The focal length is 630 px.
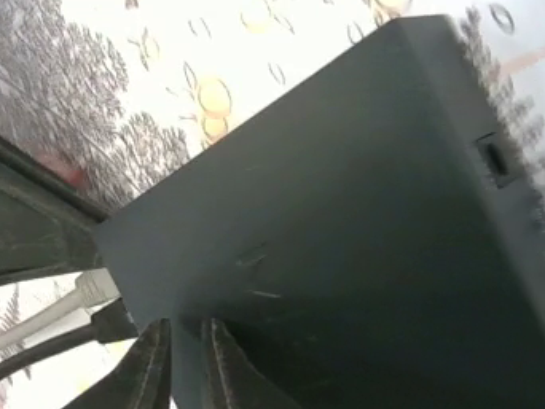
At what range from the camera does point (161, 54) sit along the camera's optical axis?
0.559 ft

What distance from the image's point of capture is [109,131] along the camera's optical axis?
19.0 centimetres

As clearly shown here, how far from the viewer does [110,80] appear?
18.4 centimetres

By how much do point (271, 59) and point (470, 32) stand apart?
4.6 centimetres

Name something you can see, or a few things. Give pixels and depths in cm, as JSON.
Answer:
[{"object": "white plug", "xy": [72, 292], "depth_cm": 21.7}, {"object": "black plug", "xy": [99, 323], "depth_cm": 19.3}]

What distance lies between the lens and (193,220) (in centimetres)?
14.3

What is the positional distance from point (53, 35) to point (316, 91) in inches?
4.41

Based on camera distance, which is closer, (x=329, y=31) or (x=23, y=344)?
(x=329, y=31)

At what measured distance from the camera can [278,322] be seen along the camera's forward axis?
13.5 cm

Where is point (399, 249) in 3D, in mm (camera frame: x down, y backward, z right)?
(8, -116, 22)

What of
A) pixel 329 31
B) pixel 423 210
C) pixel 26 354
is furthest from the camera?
pixel 26 354

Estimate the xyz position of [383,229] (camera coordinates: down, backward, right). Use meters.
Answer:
(0.005, -0.117, 0.020)

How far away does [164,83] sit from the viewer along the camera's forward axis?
0.172 meters

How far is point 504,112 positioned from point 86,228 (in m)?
0.108

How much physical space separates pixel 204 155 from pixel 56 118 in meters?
0.089

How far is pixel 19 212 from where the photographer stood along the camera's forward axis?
166mm

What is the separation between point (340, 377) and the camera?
0.425ft

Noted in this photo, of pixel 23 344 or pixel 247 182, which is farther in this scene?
pixel 23 344
